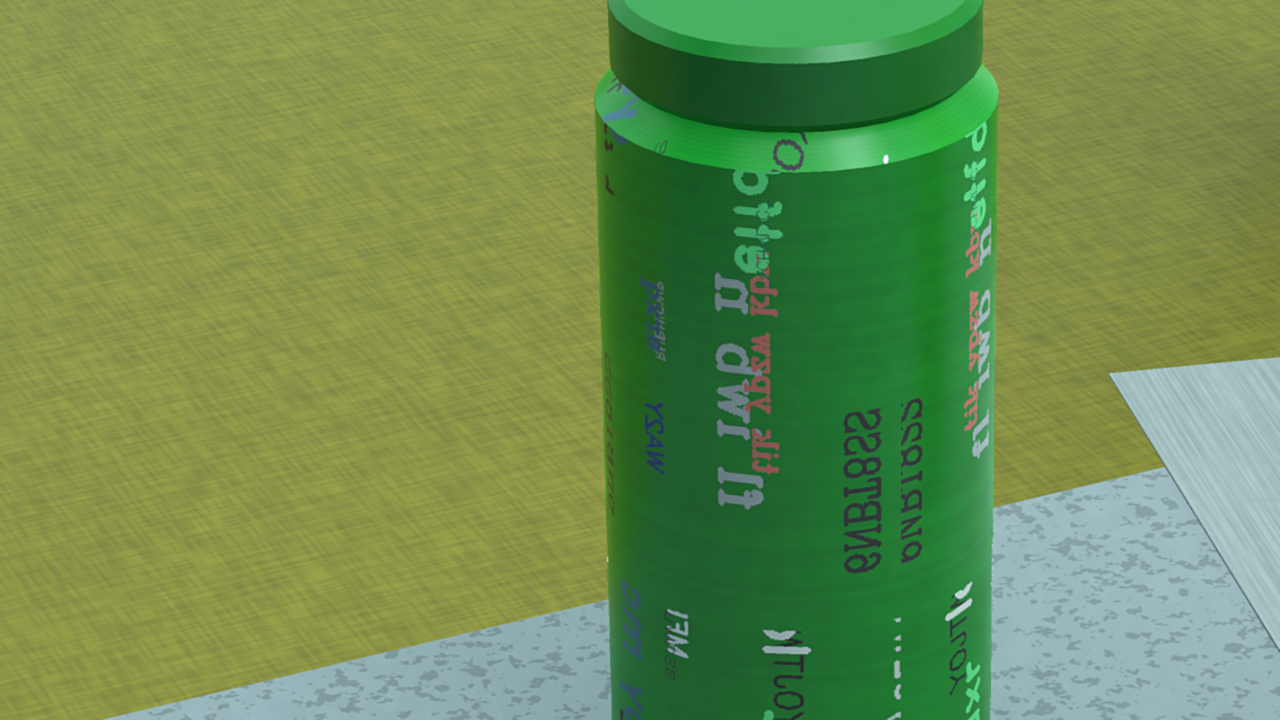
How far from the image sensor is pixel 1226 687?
84.4 centimetres

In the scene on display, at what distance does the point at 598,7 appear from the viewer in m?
3.076

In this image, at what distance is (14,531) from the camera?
2.394 meters

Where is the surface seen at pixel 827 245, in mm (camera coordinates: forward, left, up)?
(744, -31, 19)

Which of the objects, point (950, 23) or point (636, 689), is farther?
point (636, 689)

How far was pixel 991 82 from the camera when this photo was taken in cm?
76.9

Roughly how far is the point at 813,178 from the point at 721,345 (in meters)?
0.035

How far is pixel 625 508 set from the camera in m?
0.786

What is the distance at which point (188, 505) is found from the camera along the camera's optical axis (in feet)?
7.929

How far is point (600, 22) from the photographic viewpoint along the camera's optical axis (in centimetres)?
305.1

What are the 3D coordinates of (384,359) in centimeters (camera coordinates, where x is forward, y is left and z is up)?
(257.6, 14.6, 0.0)

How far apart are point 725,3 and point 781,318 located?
54mm

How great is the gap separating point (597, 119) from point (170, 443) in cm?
174.0

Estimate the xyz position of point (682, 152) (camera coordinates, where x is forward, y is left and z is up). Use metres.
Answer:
(0.745, -0.007, 0.034)

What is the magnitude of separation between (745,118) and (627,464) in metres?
0.074

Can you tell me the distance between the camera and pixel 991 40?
3005 mm

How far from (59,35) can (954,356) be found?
2.339 m

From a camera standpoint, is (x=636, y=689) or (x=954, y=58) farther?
(x=636, y=689)

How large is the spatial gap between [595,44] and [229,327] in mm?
485

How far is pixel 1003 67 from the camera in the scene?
2961 mm
